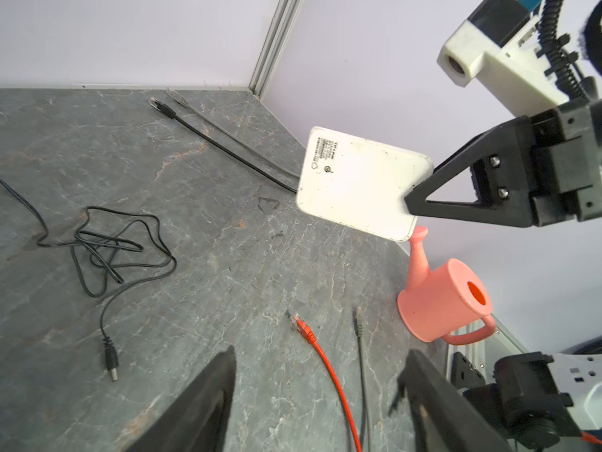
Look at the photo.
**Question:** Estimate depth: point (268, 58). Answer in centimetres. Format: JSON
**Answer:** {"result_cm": 66.9}

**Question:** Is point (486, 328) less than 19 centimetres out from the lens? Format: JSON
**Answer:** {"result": false}

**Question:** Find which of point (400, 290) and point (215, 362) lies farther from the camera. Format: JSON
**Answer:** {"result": "point (400, 290)"}

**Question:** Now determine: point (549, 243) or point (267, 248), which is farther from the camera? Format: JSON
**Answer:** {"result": "point (549, 243)"}

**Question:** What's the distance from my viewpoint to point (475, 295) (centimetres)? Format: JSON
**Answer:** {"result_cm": 41.3}

